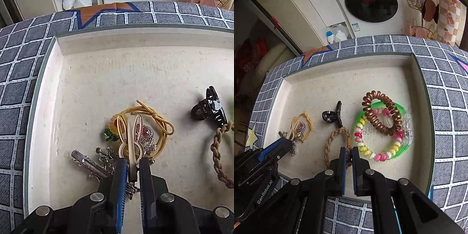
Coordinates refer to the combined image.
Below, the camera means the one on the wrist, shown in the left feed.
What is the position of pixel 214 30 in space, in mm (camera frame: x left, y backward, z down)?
(-121, -178, -111)

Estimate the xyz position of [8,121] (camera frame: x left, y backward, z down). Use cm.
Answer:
(13.1, -18.3, 0.5)

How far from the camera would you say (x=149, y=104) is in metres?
0.171

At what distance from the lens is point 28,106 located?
0.617ft

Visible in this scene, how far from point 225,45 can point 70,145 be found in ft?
0.762

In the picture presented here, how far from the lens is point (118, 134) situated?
14.9cm

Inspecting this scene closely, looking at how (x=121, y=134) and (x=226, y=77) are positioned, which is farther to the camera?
(x=226, y=77)

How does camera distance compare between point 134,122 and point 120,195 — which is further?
point 134,122

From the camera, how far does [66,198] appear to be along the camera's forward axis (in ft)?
0.458

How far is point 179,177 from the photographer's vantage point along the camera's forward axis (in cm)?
13.7

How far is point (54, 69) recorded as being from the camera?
189 millimetres

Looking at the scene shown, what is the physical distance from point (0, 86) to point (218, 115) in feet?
0.900

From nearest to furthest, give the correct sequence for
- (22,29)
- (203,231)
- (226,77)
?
(203,231) < (226,77) < (22,29)

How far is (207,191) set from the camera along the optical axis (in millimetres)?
129

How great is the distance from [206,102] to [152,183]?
0.317ft

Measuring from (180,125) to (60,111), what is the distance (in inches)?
4.78

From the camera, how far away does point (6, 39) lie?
257 millimetres
